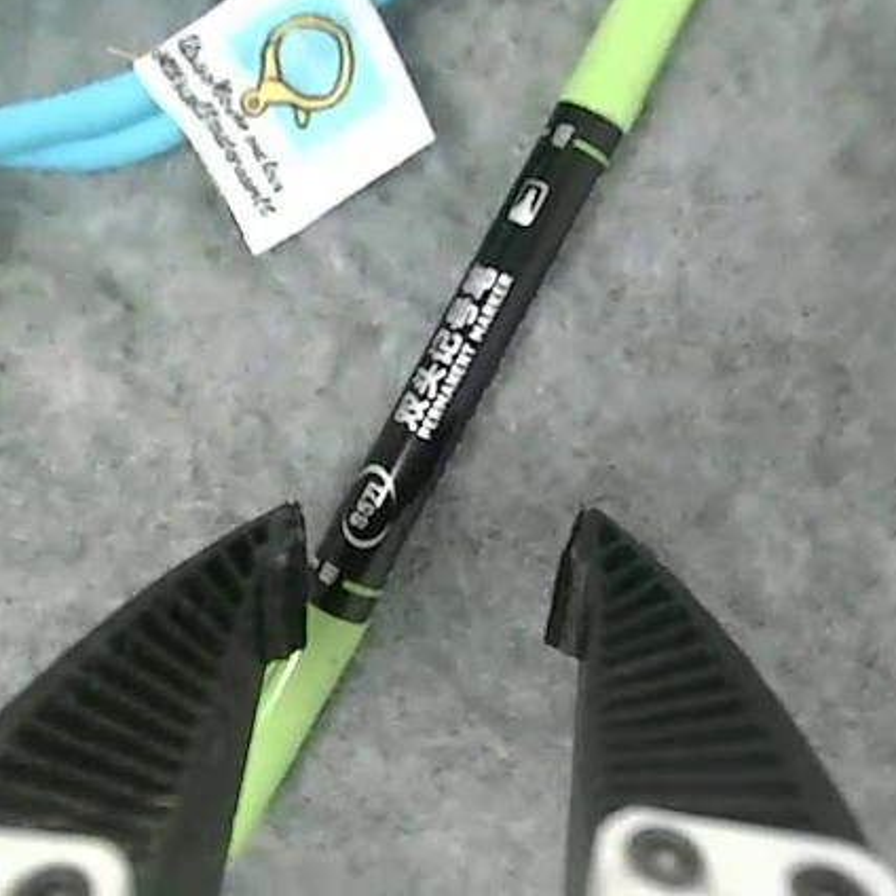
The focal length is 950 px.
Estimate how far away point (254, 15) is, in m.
0.116
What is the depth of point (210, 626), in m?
0.104
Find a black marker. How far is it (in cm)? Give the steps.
Position in the image: (476, 368)
Edges: (414, 368), (477, 402)
Span in pixels = sqrt((477 - 414)^2 + (402 - 368)^2) = 72 px
True span: about 1.0 cm
Depth = focal length * true span / span in pixels = 950 * 1.0 / 72 = 13.2 cm
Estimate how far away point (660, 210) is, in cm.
13.6
